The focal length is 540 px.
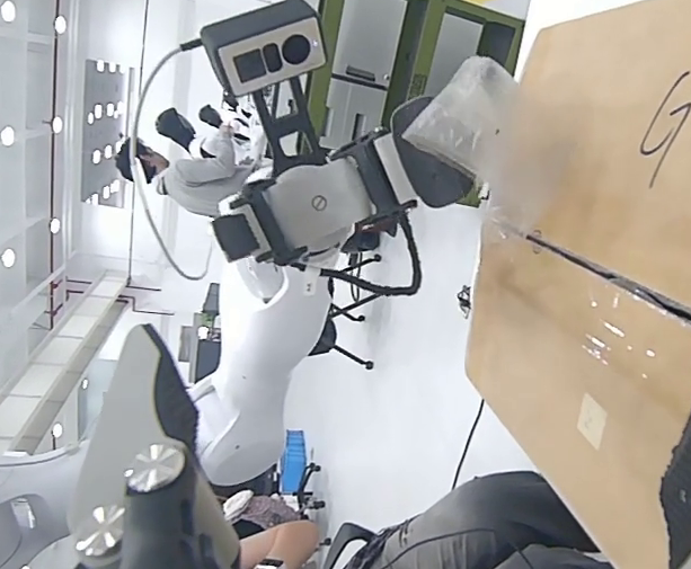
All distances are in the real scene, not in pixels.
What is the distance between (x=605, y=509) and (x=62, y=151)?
23.895ft

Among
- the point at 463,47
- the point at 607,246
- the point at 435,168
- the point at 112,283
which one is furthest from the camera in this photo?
the point at 112,283

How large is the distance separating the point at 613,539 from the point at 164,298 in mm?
6499

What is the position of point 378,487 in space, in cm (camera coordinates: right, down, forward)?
(17.0, 113.9, 296.2)

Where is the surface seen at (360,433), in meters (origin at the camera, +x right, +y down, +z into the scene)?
(0.085, 0.968, 3.458)

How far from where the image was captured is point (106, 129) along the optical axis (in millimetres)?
6510

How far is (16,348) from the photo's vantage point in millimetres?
6153

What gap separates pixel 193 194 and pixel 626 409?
268.3 centimetres

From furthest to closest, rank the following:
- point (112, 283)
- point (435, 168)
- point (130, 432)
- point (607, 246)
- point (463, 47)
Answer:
point (112, 283)
point (463, 47)
point (435, 168)
point (607, 246)
point (130, 432)

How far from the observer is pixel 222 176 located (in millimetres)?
2705

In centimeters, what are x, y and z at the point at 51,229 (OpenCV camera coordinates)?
(-327.1, -59.4, 666.7)

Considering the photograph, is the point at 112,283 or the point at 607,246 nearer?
the point at 607,246

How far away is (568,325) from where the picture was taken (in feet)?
0.826

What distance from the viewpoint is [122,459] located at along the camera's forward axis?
9.5 cm

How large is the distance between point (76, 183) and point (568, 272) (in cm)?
716.9

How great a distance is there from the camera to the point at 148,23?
20.888 feet

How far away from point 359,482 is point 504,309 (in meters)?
3.248

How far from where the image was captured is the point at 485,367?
35.1 centimetres

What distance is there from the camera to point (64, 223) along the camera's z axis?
6700 mm

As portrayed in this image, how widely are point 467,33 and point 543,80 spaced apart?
183.9 centimetres

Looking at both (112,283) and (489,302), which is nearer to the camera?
(489,302)

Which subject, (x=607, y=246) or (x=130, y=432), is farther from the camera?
(x=607, y=246)

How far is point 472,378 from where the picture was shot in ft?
1.208
